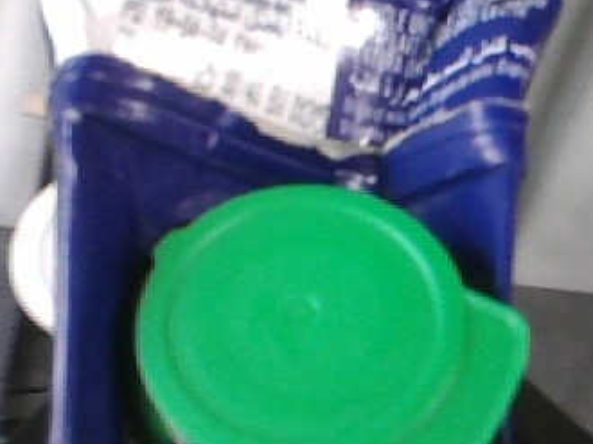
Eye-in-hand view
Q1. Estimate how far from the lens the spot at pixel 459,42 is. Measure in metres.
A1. Roughly 0.089 metres

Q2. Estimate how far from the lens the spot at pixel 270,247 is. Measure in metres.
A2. Roughly 0.080 metres

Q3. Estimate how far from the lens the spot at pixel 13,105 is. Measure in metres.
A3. Roughly 0.581 metres

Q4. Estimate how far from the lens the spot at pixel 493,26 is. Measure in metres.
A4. Roughly 0.087 metres

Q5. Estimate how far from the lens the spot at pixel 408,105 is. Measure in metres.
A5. Roughly 0.092 metres

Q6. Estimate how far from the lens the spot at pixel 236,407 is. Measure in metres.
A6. Roughly 0.074 metres

